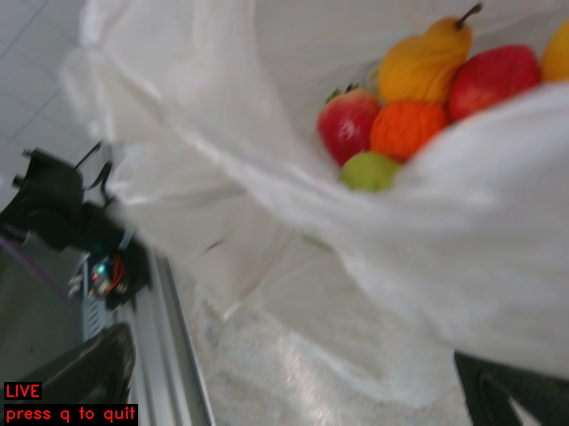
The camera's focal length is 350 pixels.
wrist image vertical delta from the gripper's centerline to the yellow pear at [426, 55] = Up: 2.6 in.
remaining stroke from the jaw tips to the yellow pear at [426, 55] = 7.3 in.
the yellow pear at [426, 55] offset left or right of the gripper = Right: 3.5 in.
